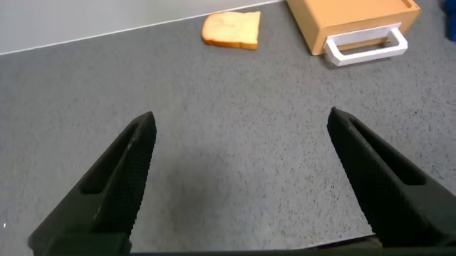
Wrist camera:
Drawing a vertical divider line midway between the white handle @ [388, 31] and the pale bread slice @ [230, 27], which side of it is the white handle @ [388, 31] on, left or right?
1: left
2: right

2: right

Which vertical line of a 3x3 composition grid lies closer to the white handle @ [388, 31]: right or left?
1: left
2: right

2: right

